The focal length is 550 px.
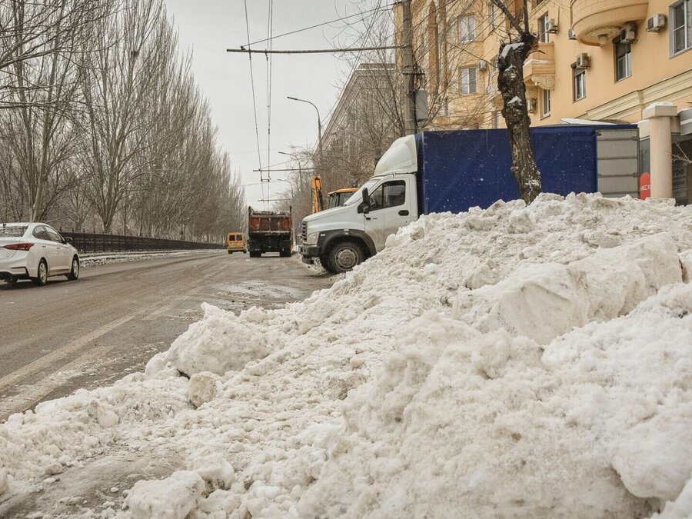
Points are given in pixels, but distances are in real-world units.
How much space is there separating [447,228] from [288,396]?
4.28m

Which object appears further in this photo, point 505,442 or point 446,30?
point 446,30

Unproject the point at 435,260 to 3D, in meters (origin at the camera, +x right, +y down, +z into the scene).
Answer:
(0.98, 0.01, 6.09)

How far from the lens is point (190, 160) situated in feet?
169

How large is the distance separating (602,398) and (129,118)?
36.8 meters

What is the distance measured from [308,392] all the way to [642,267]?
2127 millimetres

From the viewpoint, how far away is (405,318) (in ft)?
14.4

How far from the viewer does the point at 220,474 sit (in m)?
2.20

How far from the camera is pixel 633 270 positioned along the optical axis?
10.7ft

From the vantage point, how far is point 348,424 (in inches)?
90.1

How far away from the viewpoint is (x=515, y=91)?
10817 mm

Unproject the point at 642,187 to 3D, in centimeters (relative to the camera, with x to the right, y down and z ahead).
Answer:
(763, -185, 1465)

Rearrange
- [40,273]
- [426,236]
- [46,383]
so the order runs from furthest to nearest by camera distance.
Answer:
[40,273], [426,236], [46,383]

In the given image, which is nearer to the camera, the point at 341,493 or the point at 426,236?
the point at 341,493

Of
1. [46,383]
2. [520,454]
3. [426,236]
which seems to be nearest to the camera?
[520,454]

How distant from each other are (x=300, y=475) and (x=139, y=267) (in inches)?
808

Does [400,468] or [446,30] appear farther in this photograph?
[446,30]

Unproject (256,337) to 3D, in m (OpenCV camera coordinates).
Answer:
(-0.66, 0.57, 3.99)

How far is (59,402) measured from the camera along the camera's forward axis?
3136mm

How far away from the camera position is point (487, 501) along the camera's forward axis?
5.48ft

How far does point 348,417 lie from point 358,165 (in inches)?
1027

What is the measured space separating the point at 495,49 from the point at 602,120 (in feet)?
25.6

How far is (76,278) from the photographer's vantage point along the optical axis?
14.9m
